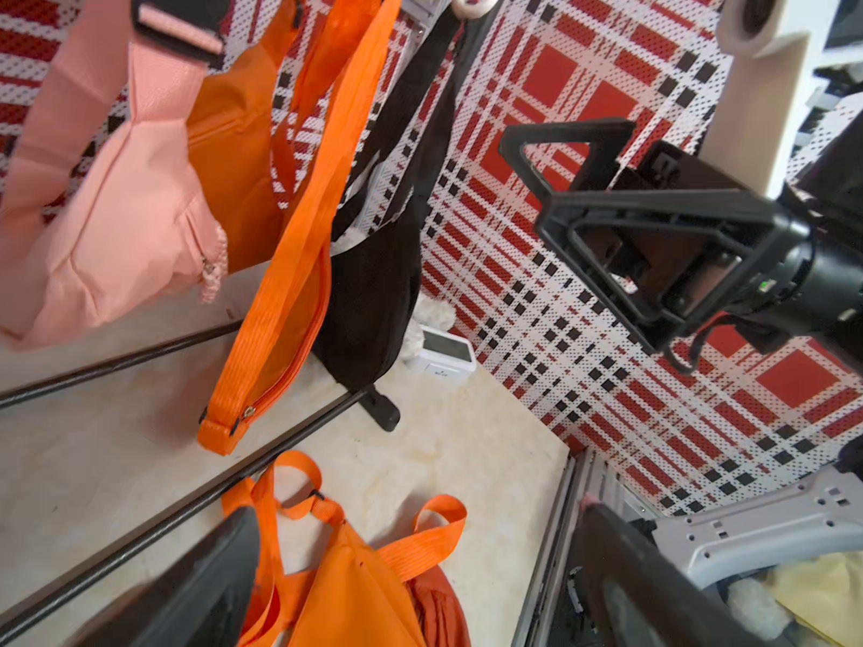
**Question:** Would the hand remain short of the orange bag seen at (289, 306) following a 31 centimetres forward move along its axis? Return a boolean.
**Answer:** false

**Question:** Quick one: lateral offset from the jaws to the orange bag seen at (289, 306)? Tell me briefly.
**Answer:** About 10.5 centimetres to the left, I think.

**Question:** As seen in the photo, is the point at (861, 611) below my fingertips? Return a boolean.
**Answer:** True.

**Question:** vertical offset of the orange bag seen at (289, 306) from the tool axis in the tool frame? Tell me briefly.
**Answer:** It's 3.6 centimetres down in the gripper's frame.

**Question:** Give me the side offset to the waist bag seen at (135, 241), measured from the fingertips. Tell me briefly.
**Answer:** About 16.8 centimetres to the left.

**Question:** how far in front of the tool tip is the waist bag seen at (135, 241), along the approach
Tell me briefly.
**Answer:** Approximately 14.9 centimetres.

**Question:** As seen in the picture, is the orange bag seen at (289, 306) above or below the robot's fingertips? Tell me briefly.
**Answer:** In the picture, the orange bag seen at (289, 306) is above the robot's fingertips.

